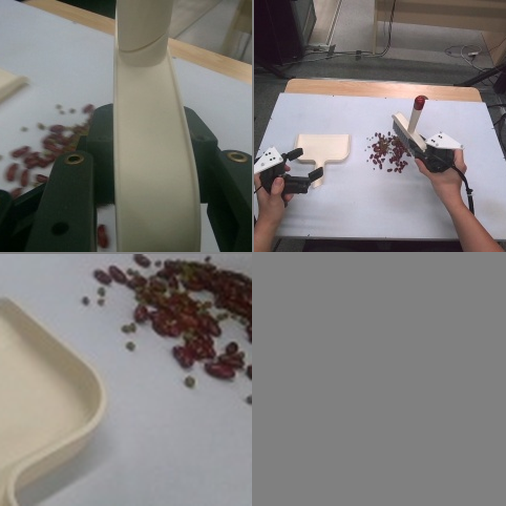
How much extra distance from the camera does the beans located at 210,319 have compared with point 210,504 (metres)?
approximately 0.105 m
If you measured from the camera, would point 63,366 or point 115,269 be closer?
point 63,366
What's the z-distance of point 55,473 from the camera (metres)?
approximately 0.217 m
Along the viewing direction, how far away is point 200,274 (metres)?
approximately 0.375 m
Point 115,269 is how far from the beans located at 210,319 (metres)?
approximately 0.073 m
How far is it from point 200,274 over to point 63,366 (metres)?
approximately 0.167 m
